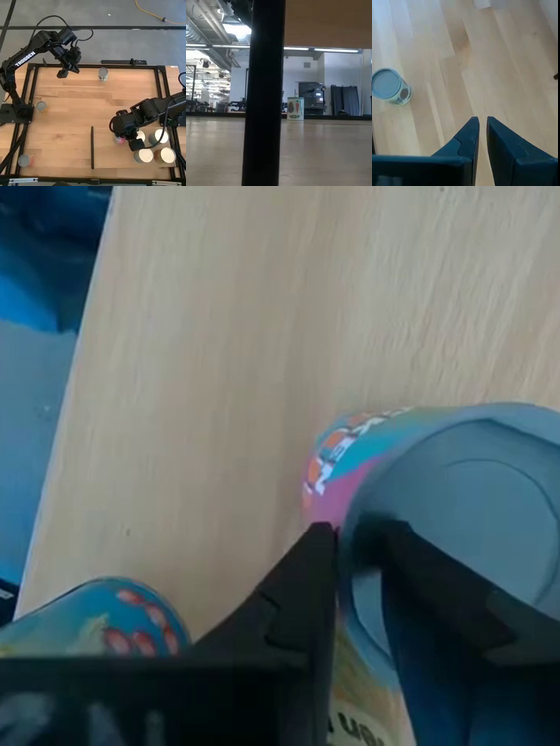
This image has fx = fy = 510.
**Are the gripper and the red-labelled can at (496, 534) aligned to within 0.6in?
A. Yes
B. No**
B

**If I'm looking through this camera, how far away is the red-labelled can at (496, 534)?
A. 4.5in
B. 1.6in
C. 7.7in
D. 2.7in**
A

